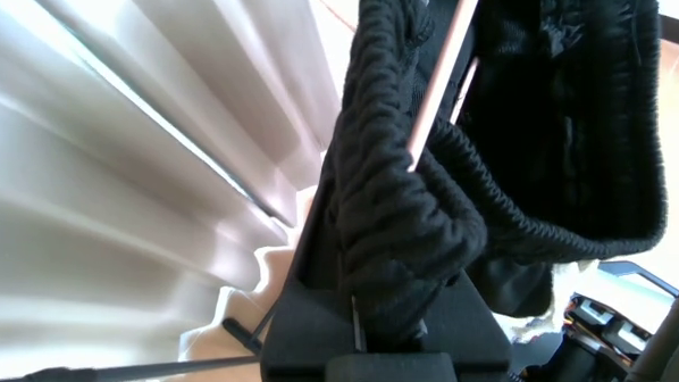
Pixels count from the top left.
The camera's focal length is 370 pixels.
Q1. What's the depth of the surface at <39, 56> in this frame, in centimetres? Just the number.
A1. 46

Q2. Give me the depth of the surface at <112, 240>. Answer in centimetres. Just the number.
A2. 71

Q3. In this picture, how far from the camera is the surface at <94, 82>, in centimetres? Just the number.
A3. 53

Q4. distance camera the surface at <240, 331>
Answer in centimetres. Just the number.
A4. 128

Q5. How far is it from the surface at <240, 331> over to the surface at <551, 345>, in centimetres? Just the number.
A5. 94

